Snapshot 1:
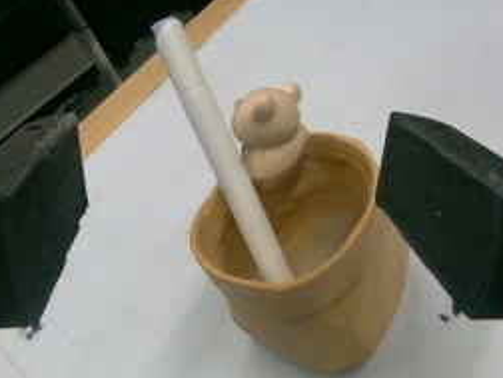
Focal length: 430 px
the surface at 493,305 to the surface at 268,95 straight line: 106 mm
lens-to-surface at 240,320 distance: 185 mm
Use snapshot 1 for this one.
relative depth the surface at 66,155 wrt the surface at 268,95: -70 mm
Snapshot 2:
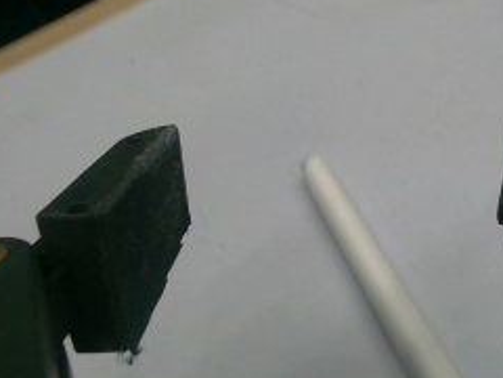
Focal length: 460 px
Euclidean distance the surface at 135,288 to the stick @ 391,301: 100 mm
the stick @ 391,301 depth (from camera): 153 mm
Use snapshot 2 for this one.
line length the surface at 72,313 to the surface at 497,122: 185 mm
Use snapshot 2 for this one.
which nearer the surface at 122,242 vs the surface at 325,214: the surface at 122,242
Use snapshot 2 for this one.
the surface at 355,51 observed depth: 255 mm
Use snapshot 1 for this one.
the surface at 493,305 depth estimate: 82 mm
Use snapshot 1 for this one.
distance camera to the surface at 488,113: 268 mm
